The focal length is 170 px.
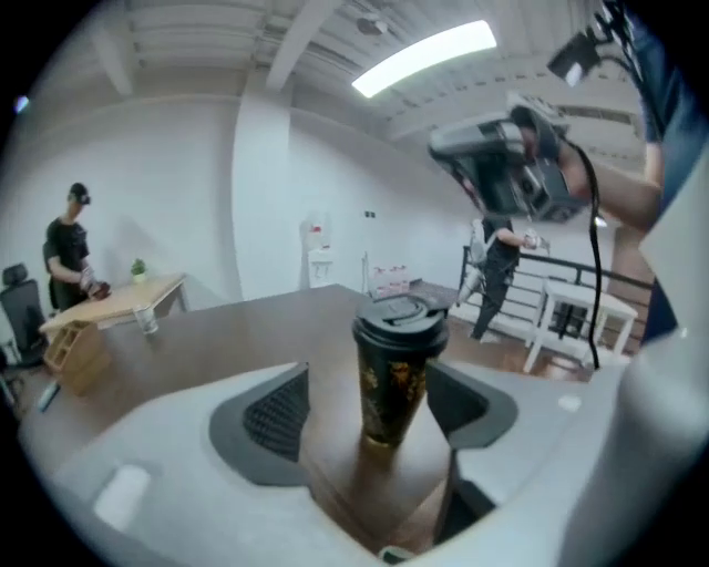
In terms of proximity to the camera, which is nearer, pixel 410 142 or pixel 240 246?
pixel 240 246

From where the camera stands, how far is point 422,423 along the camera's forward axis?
0.657 feet

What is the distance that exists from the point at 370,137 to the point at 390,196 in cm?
96.8

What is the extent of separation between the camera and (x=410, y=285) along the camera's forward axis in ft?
11.209

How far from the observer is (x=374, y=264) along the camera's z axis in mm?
2644

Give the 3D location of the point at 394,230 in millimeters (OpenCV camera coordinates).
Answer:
(627, -861, 2771)

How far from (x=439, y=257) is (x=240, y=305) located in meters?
4.210

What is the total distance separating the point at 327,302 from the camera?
64.9 centimetres

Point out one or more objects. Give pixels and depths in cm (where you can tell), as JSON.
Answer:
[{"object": "cup", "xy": [391, 387], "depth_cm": 13.4}, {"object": "black lid", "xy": [400, 322]}, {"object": "person", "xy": [70, 256]}]

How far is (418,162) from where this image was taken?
9.035 feet

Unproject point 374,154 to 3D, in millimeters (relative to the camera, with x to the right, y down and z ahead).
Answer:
(247, -1908, 2154)

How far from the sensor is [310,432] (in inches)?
7.24

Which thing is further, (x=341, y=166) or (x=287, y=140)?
(x=341, y=166)

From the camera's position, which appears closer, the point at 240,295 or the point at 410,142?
the point at 240,295

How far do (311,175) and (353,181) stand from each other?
24.15 inches

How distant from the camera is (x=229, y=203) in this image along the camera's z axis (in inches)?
50.21

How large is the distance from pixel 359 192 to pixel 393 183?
2.519 ft

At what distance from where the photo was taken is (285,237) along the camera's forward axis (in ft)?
5.150
